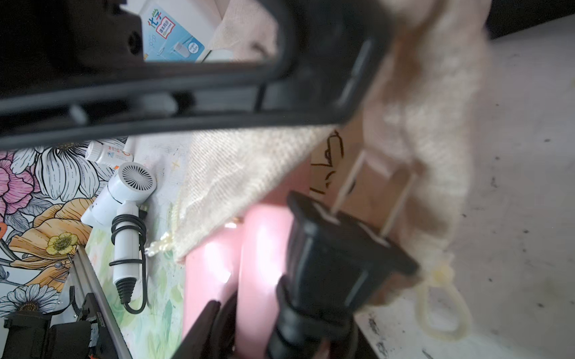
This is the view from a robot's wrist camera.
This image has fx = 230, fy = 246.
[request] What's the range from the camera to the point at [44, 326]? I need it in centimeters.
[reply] 31.1 cm
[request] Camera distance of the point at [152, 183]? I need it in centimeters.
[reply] 39.8 cm
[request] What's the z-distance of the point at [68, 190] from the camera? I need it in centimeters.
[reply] 52.3 cm
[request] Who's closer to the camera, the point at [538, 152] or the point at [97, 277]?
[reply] the point at [538, 152]
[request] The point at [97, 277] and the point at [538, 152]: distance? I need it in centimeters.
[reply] 66.6 cm
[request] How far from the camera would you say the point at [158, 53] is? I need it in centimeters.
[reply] 38.1 cm
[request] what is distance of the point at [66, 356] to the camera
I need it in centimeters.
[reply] 31.8 cm
